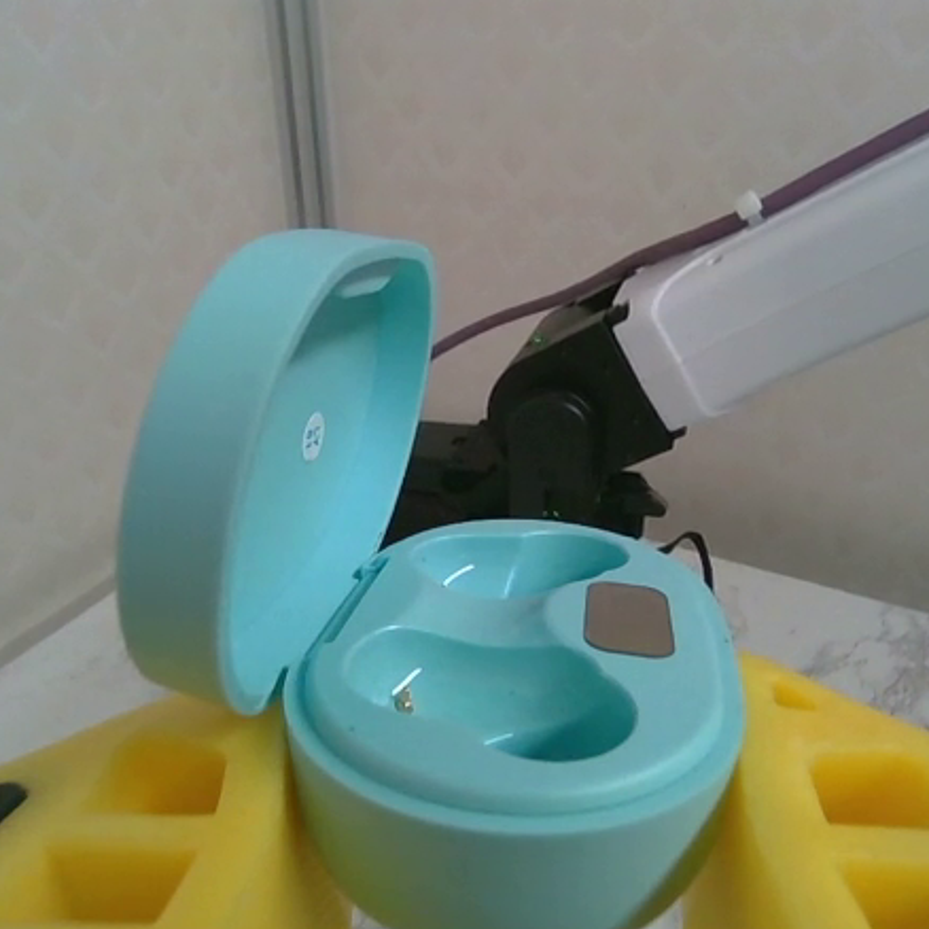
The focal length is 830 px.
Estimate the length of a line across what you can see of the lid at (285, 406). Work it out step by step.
Physical size ≈ 3.8 cm
Opposite edges: (194, 695), (341, 232)
Size in pixels = √((341 − 194)² + (695 − 232)²) = 486 px
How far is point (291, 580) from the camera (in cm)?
8.6
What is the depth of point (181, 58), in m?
0.650
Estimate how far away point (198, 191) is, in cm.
69.7
